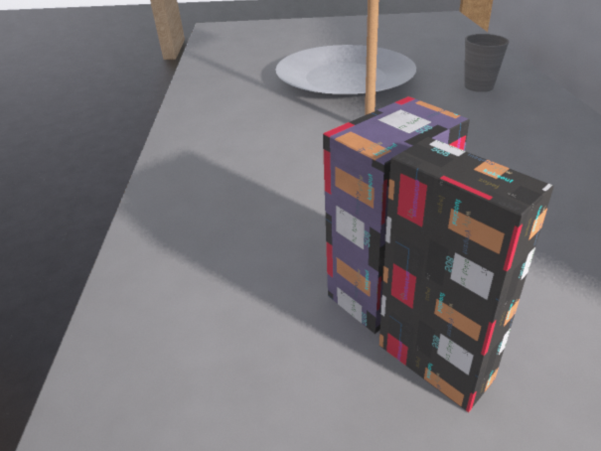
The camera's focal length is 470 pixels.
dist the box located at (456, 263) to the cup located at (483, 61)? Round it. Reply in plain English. Approximately 0.60 meters.
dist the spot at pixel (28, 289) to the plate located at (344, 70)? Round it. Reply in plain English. Approximately 1.21 meters.
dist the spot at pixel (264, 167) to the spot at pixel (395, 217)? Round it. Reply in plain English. Approximately 0.36 meters.
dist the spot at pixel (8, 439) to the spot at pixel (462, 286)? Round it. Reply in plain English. Approximately 1.22 meters.
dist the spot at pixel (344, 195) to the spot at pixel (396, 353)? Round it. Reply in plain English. Approximately 0.14 meters.
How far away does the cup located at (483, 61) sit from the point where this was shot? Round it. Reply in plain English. Close to 0.76 meters.
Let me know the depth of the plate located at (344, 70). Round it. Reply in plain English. Looks like 0.90 meters.
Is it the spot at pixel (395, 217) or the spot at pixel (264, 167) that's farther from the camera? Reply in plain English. The spot at pixel (264, 167) sits farther back.
